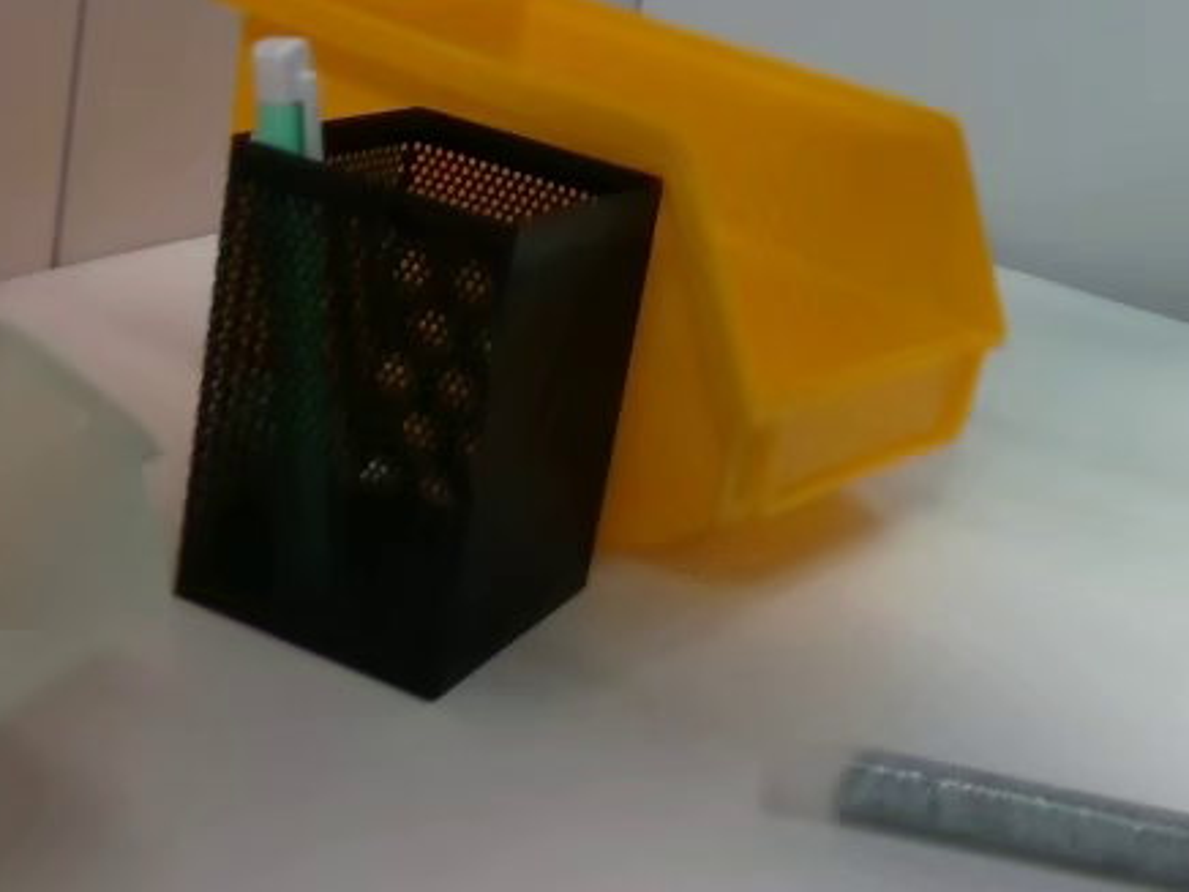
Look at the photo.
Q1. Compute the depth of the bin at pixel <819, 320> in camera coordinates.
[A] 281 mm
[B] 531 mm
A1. [B]

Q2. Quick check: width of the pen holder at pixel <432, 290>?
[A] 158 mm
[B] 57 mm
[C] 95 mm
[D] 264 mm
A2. [C]

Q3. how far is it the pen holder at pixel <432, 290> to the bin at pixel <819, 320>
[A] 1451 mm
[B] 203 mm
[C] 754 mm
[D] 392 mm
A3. [B]

